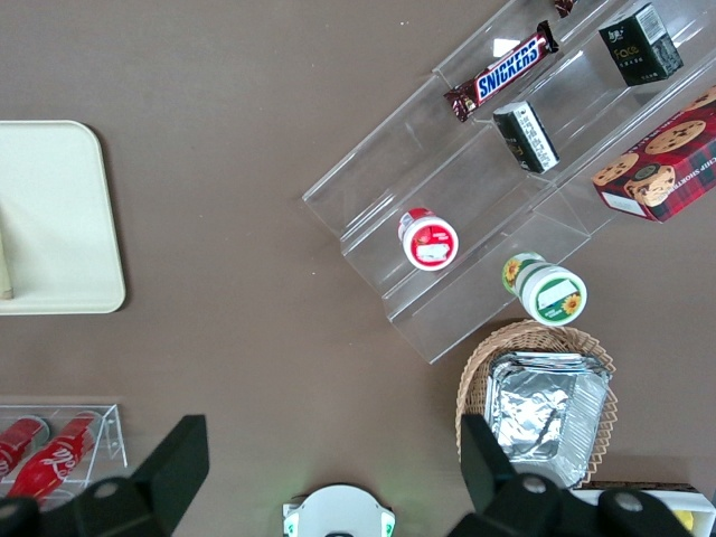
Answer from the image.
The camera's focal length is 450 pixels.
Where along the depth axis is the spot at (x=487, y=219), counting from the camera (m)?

0.609

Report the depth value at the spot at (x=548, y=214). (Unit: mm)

525

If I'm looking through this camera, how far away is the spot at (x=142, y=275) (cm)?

62.0

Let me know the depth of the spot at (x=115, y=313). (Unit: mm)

638

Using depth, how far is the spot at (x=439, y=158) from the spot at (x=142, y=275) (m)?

0.437

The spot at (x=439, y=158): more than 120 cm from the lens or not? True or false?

false

